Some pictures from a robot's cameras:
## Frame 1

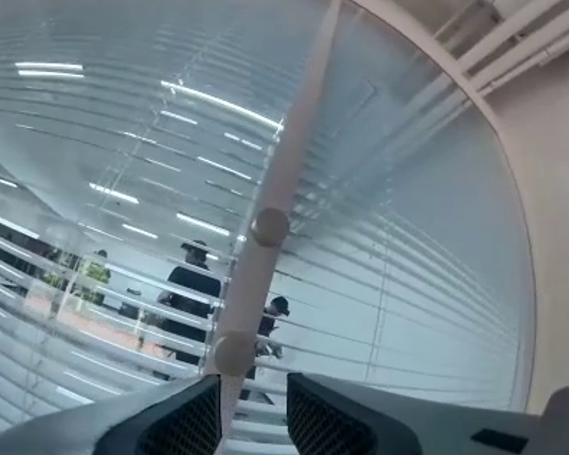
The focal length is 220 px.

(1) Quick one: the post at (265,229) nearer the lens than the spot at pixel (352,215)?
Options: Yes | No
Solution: Yes
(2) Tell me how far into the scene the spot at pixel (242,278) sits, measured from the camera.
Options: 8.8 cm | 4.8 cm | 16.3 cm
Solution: 16.3 cm
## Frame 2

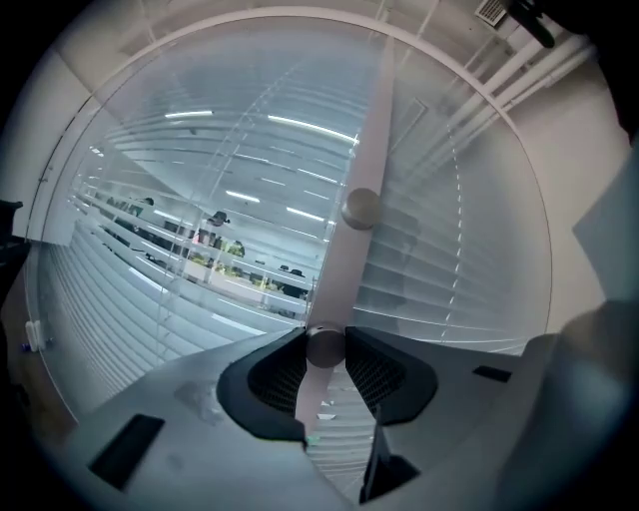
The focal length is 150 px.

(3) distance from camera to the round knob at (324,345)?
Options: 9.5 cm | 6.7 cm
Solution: 9.5 cm
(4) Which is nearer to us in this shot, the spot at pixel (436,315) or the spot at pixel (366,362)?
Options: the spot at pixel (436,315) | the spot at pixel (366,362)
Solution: the spot at pixel (366,362)
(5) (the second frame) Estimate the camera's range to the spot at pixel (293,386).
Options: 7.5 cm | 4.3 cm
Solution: 7.5 cm
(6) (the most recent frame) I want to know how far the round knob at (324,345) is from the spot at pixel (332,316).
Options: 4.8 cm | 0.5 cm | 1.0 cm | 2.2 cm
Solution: 2.2 cm
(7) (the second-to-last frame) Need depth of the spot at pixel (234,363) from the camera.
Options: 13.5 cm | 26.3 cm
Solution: 13.5 cm
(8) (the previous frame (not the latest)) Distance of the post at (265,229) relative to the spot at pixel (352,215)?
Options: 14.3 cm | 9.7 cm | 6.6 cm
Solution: 14.3 cm
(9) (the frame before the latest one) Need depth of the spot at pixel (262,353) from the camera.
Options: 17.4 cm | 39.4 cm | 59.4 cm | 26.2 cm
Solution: 17.4 cm
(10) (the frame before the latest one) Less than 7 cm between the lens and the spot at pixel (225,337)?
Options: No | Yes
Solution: No
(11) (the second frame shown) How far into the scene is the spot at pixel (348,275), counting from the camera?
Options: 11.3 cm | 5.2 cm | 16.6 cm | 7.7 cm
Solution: 11.3 cm
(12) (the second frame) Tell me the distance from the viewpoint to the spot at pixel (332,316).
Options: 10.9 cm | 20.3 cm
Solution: 10.9 cm
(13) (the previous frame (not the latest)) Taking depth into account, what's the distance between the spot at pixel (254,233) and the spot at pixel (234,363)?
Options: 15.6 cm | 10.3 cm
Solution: 10.3 cm
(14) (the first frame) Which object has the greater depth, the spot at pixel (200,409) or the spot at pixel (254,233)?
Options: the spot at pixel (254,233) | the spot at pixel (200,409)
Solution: the spot at pixel (254,233)
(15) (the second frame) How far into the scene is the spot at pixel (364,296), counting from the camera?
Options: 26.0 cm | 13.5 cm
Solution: 13.5 cm
